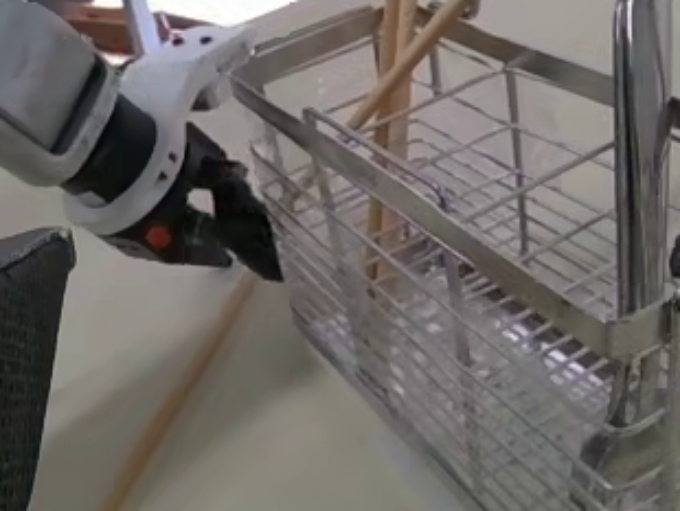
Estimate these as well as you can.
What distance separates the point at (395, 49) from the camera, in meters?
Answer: 0.344 m.
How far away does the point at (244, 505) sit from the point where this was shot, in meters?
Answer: 0.347 m.
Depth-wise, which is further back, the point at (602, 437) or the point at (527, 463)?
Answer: The point at (527, 463).
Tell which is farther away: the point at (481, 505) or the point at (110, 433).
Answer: The point at (110, 433).
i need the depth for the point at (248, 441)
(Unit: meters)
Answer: 0.374 m.
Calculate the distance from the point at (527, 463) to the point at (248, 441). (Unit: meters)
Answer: 0.135 m.
